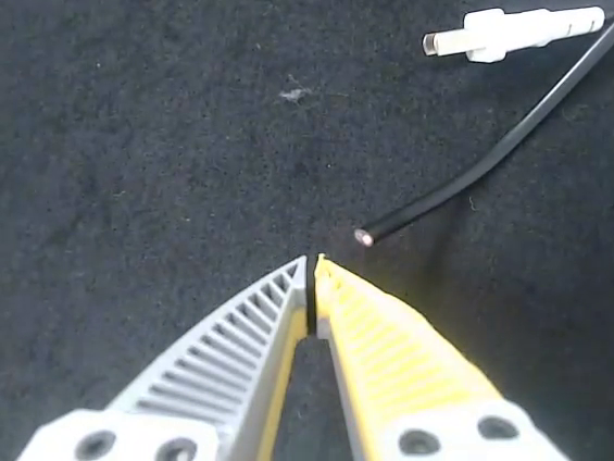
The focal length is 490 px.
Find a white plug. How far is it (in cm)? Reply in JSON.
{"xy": [491, 34], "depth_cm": 14.5}
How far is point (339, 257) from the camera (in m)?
0.15
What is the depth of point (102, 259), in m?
0.15
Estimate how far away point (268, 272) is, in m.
0.15
